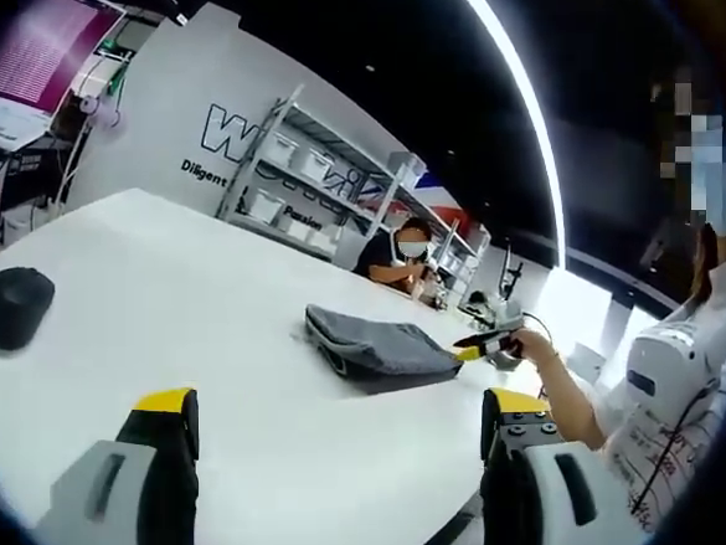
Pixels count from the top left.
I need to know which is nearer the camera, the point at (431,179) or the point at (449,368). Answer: point at (449,368)
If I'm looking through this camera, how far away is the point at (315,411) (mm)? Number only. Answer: 226
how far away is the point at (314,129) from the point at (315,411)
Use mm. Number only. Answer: 2920
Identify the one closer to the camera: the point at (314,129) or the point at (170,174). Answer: point at (170,174)
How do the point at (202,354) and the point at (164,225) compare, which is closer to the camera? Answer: point at (202,354)
